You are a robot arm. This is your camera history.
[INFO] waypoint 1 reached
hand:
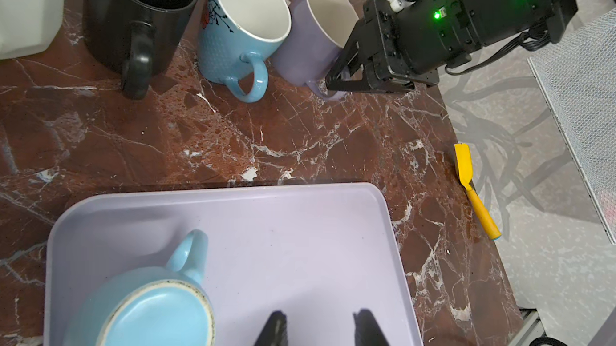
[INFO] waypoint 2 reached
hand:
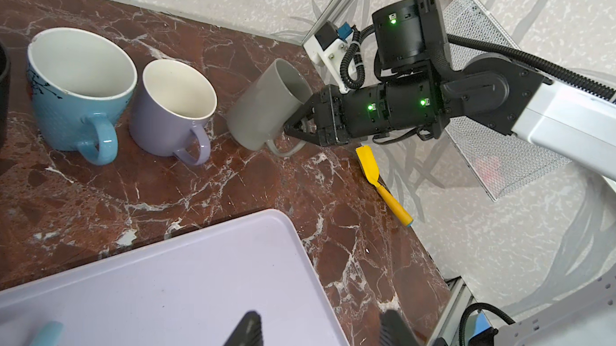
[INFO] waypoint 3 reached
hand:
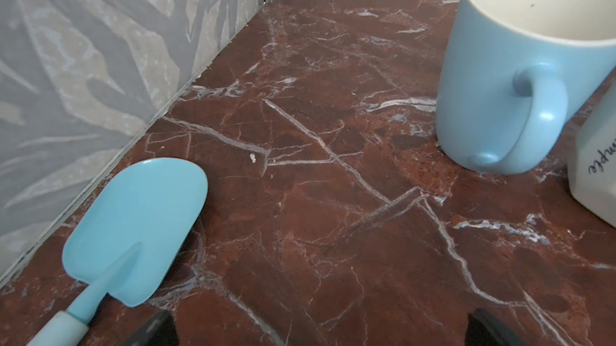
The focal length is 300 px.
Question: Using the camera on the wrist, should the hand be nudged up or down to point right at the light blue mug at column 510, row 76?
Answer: Up, in the image.

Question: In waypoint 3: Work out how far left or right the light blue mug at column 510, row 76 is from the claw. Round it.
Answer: 9 centimeters to the right, more or less.

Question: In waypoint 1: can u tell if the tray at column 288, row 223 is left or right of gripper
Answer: The answer is left.

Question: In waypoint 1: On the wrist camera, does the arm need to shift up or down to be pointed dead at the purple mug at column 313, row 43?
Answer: Camera frame says up.

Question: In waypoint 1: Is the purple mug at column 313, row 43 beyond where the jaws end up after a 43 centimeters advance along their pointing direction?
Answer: nope

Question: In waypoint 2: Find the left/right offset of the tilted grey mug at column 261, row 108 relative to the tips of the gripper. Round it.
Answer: 8 centimeters to the left.

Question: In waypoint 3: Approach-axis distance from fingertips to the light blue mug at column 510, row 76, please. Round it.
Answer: I'd say 8 centimeters.

